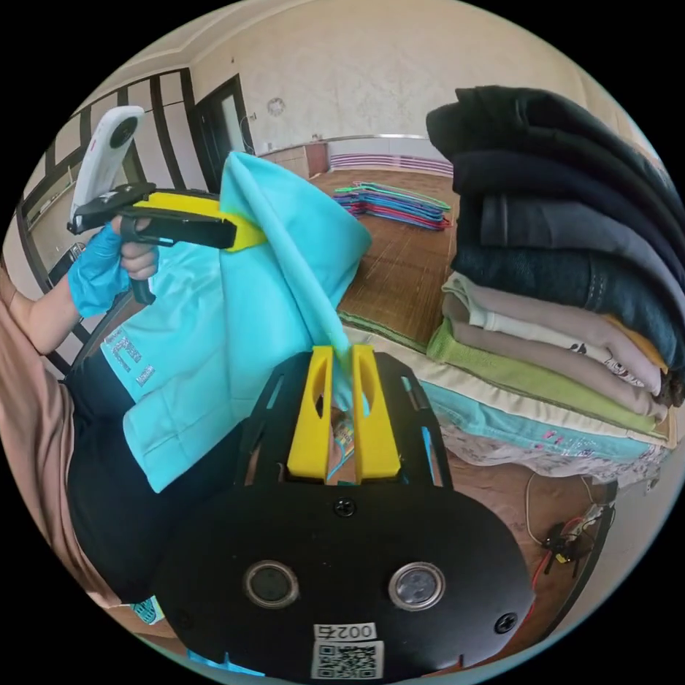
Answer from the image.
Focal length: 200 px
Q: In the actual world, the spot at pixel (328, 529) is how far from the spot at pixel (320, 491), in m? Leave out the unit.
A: 0.011
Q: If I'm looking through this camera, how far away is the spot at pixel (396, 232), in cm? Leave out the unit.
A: 56.7
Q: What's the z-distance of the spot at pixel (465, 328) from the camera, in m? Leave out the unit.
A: 0.241
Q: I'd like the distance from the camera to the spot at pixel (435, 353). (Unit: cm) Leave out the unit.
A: 26.9
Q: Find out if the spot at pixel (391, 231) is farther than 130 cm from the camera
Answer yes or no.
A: no
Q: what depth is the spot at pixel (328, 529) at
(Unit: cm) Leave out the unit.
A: 3.8
